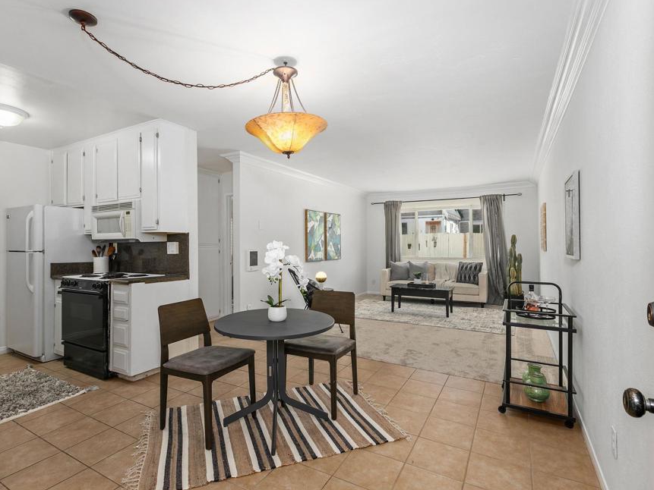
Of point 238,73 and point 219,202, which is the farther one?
point 219,202

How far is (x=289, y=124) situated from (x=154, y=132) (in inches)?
76.5

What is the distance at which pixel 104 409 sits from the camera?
2.71m

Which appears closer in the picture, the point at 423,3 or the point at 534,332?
the point at 423,3

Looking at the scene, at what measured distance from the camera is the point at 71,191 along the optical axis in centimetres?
417

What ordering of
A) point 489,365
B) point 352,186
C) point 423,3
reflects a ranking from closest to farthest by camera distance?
point 423,3, point 489,365, point 352,186

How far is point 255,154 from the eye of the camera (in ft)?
15.7

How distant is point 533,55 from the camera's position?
2.39 meters

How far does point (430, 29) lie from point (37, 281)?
14.0 feet

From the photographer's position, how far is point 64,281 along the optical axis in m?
3.58

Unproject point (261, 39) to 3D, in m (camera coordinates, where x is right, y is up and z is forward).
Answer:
(-0.39, 1.22, 2.10)

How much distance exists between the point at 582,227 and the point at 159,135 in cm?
358

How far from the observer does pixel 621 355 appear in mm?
1552

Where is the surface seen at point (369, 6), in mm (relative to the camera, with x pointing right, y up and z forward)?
(215, 1228, 1847)

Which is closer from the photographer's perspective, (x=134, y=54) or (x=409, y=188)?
(x=134, y=54)

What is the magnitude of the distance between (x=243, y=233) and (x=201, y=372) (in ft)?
8.90

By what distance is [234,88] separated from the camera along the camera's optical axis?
9.07 feet

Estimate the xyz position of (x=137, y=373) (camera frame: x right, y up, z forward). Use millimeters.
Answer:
(-1708, -1153, 3207)

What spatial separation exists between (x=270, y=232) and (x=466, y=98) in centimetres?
318

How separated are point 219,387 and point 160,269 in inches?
62.4

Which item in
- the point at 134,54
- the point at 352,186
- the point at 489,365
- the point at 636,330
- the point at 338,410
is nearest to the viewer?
the point at 636,330

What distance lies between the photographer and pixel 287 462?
207 cm

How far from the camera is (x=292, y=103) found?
9.30 ft
